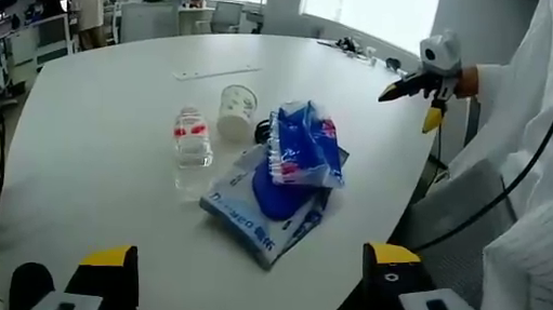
The range from the camera to the paper cup is 0.363m.
The overall length of the paper cup works out to 0.100m.
Edge to edge, the paper cup spans 0.054m.
